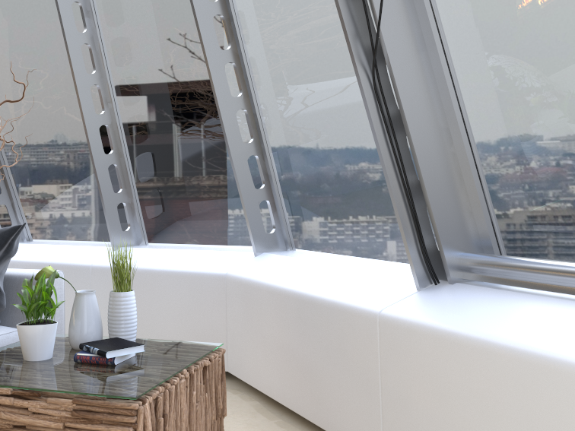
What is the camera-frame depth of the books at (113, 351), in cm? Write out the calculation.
Edges: (74, 356), (144, 348)
Real size parallel to the image plane ≈ 29.3 cm
Apparent size = √((144 - 74)² + (356 - 348)²) = 70 px
Focal length ≈ 670 px
Distance from the camera = focal length × real size / apparent size = 670 × 29.3 / 70 = 280.4 cm
